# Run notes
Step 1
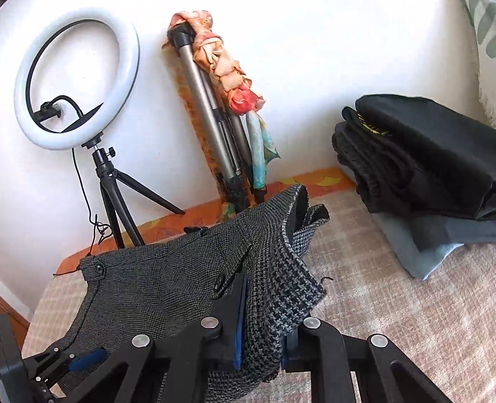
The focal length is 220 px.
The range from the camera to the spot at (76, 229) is 46.8 cm.
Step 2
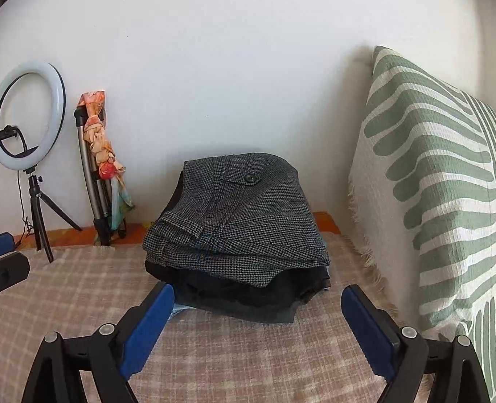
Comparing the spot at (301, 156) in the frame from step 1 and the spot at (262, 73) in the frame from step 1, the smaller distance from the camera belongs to the spot at (262, 73) in the frame from step 1.
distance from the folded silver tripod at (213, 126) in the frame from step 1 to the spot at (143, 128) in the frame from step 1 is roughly 15.1 cm
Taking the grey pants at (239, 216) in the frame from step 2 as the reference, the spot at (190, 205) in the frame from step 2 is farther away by 4.5 cm.
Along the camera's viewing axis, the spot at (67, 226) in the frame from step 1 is 46.0 cm out.
